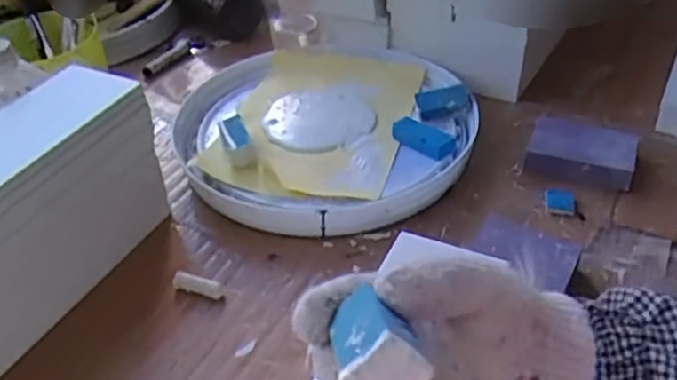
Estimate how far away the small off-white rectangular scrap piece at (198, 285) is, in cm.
56.1
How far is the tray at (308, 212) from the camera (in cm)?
71.3
